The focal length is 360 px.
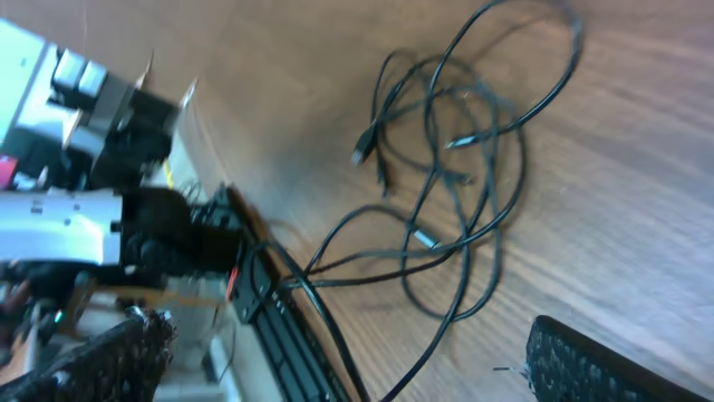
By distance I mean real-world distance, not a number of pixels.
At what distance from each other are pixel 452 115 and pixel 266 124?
0.340 m

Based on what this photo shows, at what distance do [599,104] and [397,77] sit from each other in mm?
210

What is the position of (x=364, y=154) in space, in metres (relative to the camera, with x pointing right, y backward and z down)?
(0.011, -0.402, -0.050)

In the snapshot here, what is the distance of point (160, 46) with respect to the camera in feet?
2.658

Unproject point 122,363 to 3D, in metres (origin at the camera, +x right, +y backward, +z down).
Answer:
(-0.048, -0.074, 0.034)

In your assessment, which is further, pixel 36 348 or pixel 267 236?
pixel 36 348

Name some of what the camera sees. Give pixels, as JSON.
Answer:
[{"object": "cables", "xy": [457, 145]}]

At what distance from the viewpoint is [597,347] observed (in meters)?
0.074

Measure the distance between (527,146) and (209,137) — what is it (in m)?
0.630

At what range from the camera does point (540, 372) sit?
0.090 metres

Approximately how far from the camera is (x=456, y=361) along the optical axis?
275mm

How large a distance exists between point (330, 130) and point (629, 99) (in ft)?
1.018

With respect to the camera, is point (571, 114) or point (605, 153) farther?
point (571, 114)

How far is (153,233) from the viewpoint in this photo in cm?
38.0

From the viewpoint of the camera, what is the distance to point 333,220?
41.4 centimetres

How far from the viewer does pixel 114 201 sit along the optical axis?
36.9cm

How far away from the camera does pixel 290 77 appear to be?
57.9 cm

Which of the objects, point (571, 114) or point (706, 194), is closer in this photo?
point (706, 194)
